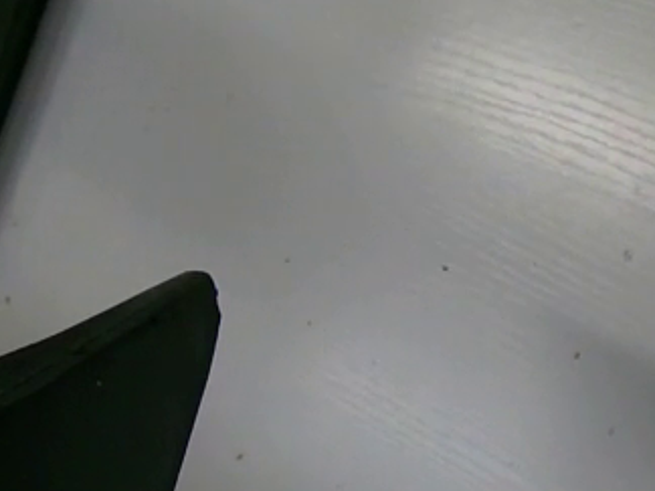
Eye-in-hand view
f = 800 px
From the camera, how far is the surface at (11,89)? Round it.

42 cm

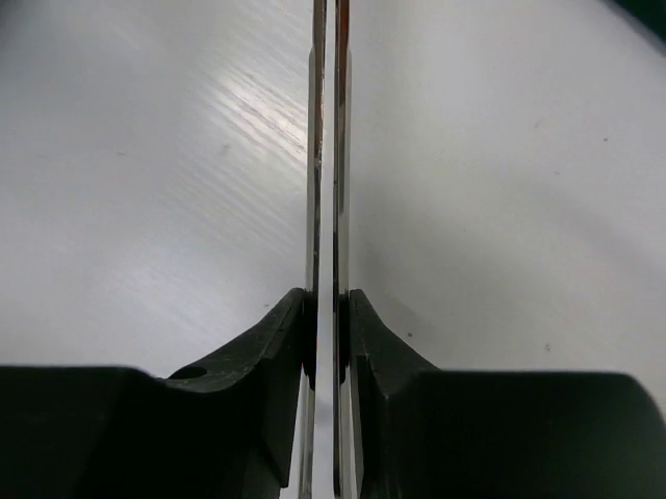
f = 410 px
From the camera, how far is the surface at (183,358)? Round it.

20 cm

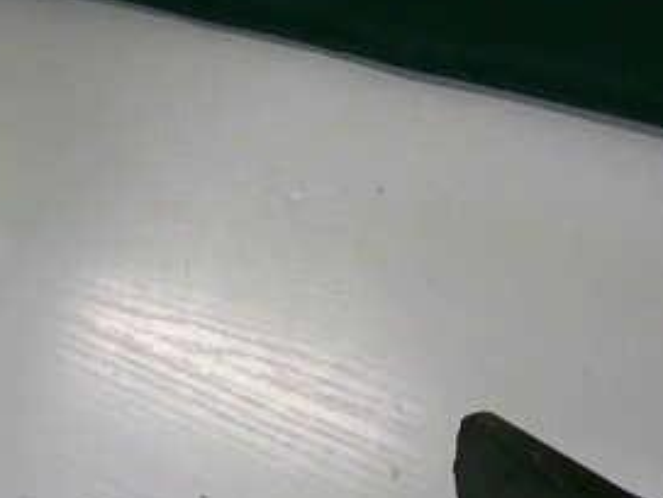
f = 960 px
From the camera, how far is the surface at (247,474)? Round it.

34 cm

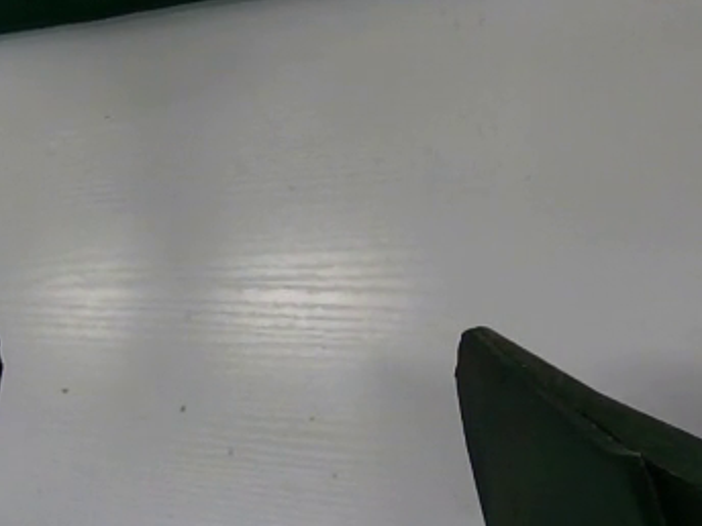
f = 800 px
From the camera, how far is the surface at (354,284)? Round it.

34 cm

